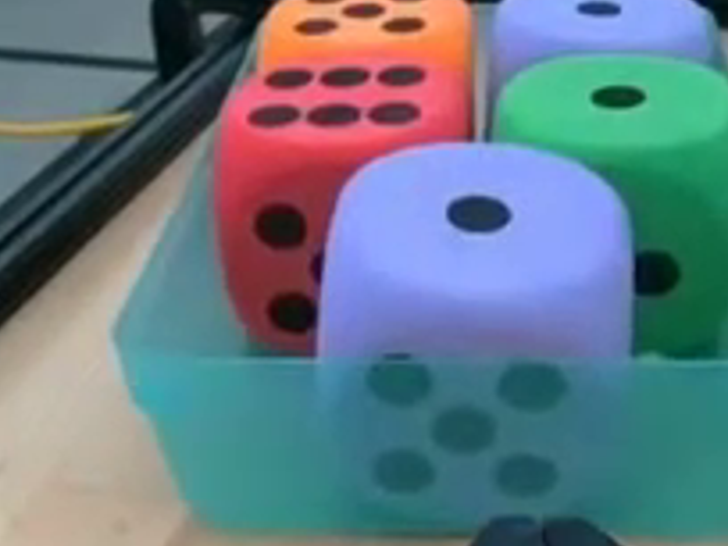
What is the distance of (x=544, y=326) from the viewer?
0.27m

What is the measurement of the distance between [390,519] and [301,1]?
0.23 metres

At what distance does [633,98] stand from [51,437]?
0.21 meters

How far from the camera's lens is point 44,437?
36.9cm

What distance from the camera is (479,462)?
0.29 meters

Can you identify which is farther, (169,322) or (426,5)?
(426,5)

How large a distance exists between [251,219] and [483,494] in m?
0.12

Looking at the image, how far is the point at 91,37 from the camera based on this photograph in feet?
9.71

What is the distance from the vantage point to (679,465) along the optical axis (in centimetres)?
29.1

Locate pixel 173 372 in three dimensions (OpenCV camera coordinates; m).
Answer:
(-0.047, 0.025, 0.290)

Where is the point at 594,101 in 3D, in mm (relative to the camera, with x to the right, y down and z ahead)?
(73, -53, 364)

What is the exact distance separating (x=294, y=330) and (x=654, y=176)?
123 mm

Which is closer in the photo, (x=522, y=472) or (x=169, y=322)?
(x=522, y=472)

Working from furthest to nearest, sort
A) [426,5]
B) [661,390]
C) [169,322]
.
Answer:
[426,5]
[169,322]
[661,390]

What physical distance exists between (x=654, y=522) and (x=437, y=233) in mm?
99

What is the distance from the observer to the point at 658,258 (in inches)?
13.47

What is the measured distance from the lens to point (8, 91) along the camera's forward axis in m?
2.71

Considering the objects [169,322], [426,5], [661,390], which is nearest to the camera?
[661,390]

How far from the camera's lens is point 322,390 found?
0.28 m

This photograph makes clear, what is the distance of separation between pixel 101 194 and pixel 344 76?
0.14 meters

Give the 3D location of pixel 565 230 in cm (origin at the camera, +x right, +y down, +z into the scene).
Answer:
(5.1, -1.0, 29.0)

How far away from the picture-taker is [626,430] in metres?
0.28
